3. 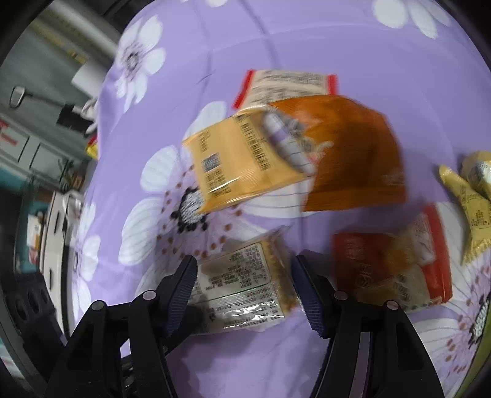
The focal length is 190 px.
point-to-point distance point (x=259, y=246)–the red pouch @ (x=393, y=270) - 8.6 centimeters
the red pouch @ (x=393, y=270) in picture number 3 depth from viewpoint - 7.7 centimeters
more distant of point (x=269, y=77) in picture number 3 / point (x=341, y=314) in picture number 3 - point (x=269, y=77) in picture number 3
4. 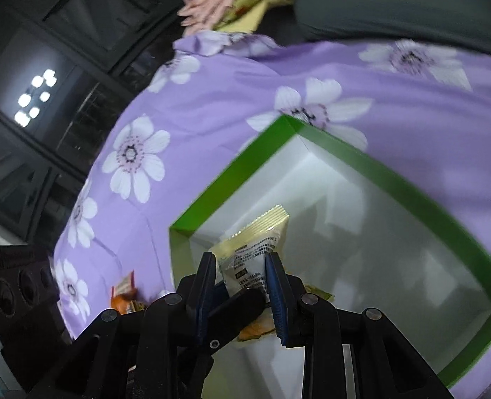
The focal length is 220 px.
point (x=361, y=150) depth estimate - 22.9 centimeters
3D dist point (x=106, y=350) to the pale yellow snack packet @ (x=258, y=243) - 10.3 centimeters
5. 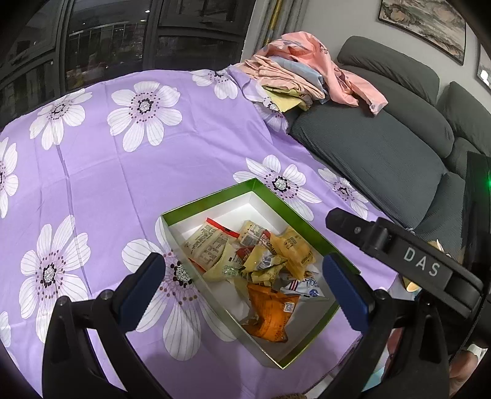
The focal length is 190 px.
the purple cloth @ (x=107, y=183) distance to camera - 36.6 centimeters
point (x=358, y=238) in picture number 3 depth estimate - 9.1 centimeters
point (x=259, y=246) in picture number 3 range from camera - 12.3 centimeters
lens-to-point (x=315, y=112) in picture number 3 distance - 8.9 centimeters
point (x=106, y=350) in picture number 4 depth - 4.7 centimeters
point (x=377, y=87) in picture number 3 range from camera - 12.2 centimeters
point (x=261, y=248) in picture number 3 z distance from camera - 12.2 centimeters
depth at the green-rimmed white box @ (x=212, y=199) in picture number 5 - 32.6 centimeters
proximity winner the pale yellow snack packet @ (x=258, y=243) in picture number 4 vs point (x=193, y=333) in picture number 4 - point (x=193, y=333) in picture number 4
